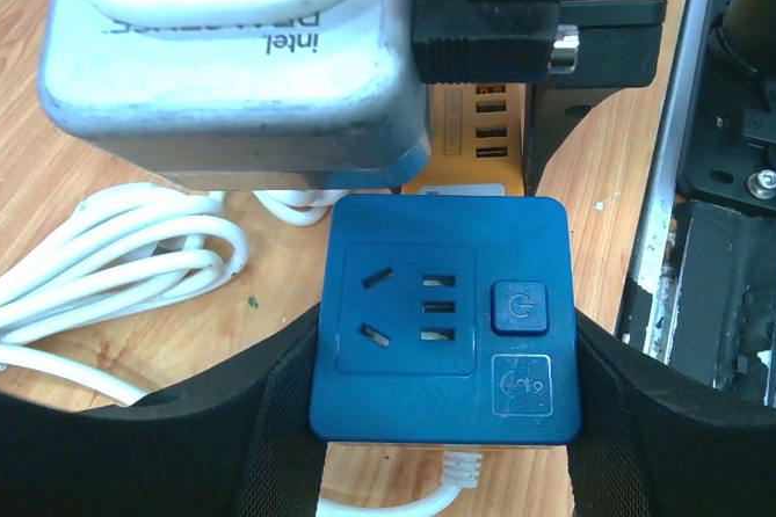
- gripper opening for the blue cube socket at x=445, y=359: 5.8 centimeters
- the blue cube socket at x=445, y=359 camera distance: 10.9 centimeters
